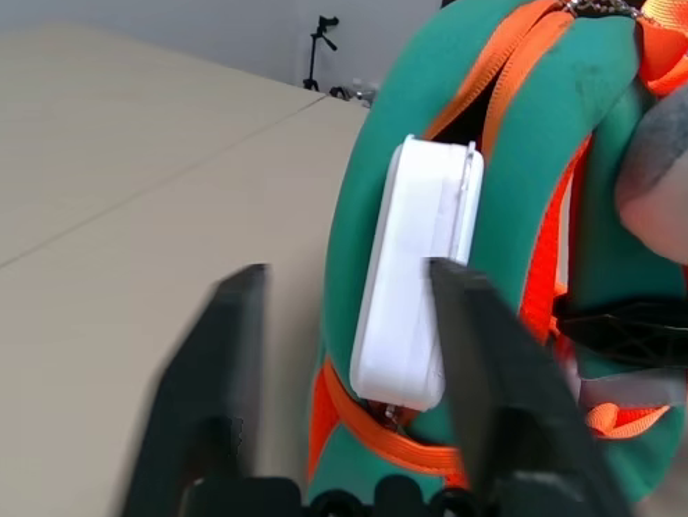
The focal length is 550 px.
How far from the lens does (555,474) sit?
6.9cm

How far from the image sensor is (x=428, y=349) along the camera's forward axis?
0.582 ft

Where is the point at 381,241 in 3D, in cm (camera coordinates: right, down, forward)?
(1.2, -0.6, 17.7)

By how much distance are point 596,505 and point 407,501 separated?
22 mm

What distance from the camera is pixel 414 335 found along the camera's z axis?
17.6 centimetres

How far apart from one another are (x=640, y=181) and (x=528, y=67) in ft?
0.17

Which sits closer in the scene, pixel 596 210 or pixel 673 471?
pixel 596 210

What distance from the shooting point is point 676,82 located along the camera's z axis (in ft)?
0.62

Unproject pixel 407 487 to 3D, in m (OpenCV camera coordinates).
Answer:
(0.008, 0.027, 0.066)

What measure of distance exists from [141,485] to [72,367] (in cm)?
30.9

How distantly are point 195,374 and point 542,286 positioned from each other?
15.3 cm

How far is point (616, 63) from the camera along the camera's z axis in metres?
0.18

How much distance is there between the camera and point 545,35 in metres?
0.20

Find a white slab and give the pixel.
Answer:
(420,271)

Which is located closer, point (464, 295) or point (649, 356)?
point (464, 295)

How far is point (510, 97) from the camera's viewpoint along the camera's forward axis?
0.19 meters

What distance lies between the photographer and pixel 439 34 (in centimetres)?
21.0
